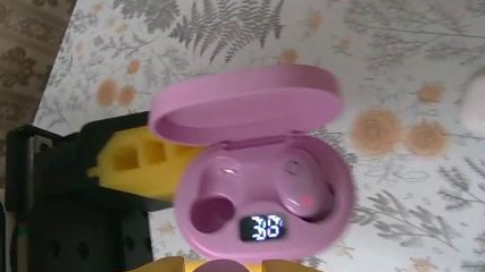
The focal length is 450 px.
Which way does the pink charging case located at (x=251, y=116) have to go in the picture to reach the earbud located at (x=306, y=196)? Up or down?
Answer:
Down
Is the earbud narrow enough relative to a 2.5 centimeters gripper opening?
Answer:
Yes
